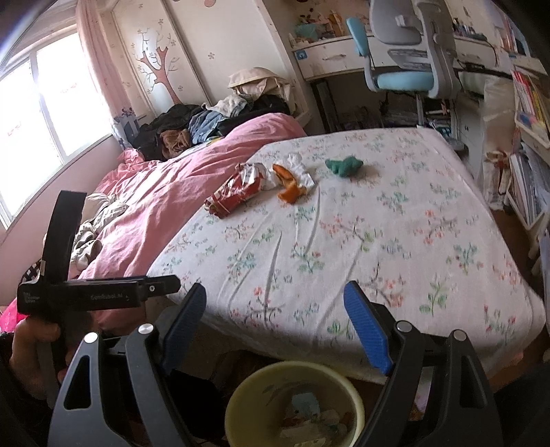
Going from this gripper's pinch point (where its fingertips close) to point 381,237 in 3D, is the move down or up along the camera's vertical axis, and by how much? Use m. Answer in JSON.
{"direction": "up", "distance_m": 0.030}

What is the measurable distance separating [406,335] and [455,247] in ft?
0.518

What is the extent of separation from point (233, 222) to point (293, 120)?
1.987ft

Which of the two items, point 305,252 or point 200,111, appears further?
point 200,111

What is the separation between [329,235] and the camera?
238 millimetres

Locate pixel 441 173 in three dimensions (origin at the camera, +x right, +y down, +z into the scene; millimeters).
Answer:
(254, -88, 240)

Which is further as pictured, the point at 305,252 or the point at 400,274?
the point at 305,252

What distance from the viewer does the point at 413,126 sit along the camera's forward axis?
102.9 cm

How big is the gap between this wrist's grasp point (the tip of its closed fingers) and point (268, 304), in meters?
0.070

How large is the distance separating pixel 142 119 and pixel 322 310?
6.327 feet

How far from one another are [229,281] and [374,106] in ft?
5.365

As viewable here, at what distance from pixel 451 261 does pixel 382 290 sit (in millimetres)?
77

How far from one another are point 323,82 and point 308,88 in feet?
1.335

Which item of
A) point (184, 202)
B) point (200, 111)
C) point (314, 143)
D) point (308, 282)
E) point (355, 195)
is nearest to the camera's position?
point (308, 282)

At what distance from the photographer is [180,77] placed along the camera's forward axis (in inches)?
43.64

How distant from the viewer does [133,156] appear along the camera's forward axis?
1.078 metres

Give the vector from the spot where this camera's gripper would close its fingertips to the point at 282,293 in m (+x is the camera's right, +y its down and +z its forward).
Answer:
(0.006, 0.023, 0.068)

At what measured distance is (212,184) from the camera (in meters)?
0.472

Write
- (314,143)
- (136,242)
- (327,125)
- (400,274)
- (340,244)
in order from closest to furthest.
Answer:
(400,274) < (340,244) < (136,242) < (314,143) < (327,125)

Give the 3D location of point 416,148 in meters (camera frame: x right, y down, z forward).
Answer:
(0.271, -0.159, 0.318)

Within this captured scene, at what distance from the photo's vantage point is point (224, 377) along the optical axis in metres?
0.484

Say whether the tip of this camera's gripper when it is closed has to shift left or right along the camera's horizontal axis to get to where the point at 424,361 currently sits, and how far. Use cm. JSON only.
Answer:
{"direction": "right", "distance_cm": 5.6}

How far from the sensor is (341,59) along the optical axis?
2.596ft

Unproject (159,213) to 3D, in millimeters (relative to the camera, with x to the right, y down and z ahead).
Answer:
(-248, -39, 407)

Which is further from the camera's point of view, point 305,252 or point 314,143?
point 314,143

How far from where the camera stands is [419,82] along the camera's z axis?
1.535 ft

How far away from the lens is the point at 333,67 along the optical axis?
845 mm
